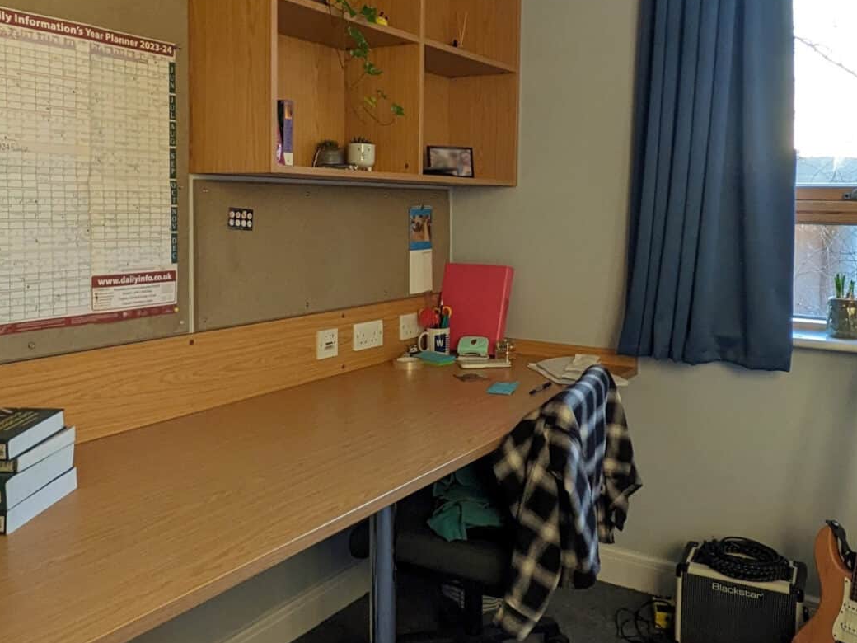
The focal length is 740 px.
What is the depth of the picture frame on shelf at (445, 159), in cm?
248.4
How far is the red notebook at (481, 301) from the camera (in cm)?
263.7
